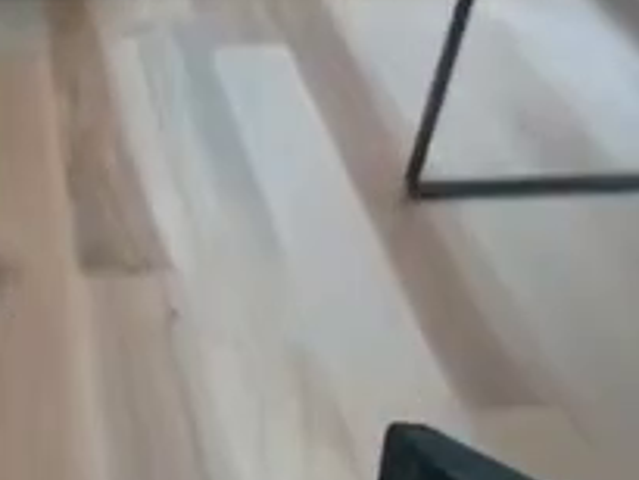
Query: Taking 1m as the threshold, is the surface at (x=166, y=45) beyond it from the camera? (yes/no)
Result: no
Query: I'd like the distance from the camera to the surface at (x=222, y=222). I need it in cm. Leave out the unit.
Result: 44.5
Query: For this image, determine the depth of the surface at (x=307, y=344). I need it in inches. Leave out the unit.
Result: 15.6
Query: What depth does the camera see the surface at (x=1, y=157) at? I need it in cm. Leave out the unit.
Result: 45.6
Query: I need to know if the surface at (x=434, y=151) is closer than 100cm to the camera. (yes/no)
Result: yes
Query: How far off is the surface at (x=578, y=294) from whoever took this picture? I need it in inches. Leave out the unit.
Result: 17.6
